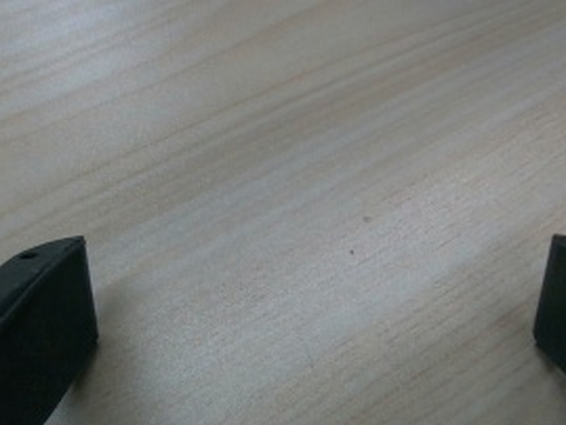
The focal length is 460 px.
Question: Would you say the table at pixel (274, 125) lies more than 370 mm from where the camera is?
Answer: nope

Question: Would you say the spot at (99, 179) lies more than 300 mm from where the camera is?
Answer: nope

Question: Would you say the spot at (205, 291) lies more than 240 mm from where the camera is?
Answer: nope

Question: Would you say the spot at (419, 116) lies more than 60 mm from where the camera is?
Answer: yep

Question: Would you say the spot at (129, 255) lies more than 89 mm from where the camera is?
Answer: yep

Question: Would you say the spot at (527, 388) lies more than 54 mm from where the camera is?
Answer: yep

Question: What depth would a depth sensor at the camera report for the spot at (295, 259)? I need it in millimeters.
Answer: approx. 129 mm

